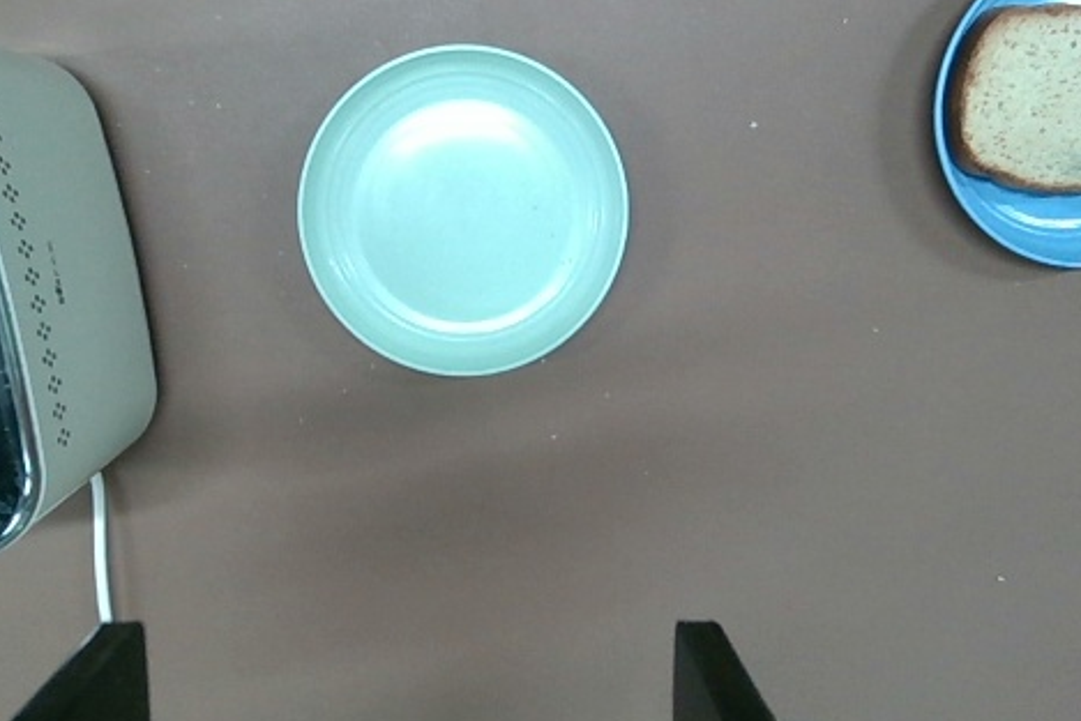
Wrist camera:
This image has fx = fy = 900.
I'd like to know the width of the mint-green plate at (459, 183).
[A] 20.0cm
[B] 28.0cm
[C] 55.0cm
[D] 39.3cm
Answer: [A]
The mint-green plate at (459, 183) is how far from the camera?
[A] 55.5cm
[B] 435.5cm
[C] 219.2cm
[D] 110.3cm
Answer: [A]
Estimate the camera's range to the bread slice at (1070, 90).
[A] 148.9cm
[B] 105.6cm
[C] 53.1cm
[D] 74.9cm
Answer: [C]
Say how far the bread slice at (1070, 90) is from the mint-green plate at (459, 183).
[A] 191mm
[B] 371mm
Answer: [B]
